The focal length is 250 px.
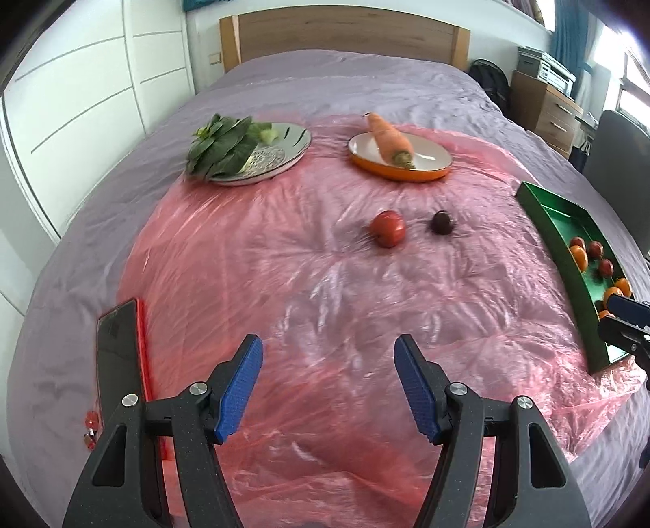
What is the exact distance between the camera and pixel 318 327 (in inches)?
7.17

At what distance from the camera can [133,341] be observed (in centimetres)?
16.9

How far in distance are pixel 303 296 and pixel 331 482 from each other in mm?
140

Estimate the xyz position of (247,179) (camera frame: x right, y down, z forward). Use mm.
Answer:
(-103, -125, 299)

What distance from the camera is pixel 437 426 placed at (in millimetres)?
61

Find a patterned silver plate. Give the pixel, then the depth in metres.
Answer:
[293, 142], 0.385 metres

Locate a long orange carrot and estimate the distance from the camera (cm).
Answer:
[390,138], 31.1 cm

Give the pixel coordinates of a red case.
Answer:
(118, 366)

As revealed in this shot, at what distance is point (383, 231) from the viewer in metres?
0.23

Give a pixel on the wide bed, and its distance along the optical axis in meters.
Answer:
(366,81), 0.732 meters

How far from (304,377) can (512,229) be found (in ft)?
0.94

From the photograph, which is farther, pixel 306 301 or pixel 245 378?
pixel 306 301

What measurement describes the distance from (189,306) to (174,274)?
43 mm

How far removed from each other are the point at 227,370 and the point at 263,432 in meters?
0.08

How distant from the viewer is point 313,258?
0.22 meters

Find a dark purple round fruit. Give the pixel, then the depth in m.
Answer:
[442,222], 0.237 m

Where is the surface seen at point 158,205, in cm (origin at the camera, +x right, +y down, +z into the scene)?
(-22.4, -9.2, 27.0)

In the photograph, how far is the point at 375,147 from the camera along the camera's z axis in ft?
1.17

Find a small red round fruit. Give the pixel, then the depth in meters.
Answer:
(388, 228), 0.226 meters

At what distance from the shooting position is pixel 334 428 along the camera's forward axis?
5.26 inches

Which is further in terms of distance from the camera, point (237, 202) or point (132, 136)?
point (132, 136)

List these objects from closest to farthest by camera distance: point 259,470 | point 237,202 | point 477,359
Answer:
point 259,470
point 477,359
point 237,202

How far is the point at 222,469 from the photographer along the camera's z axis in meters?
0.11
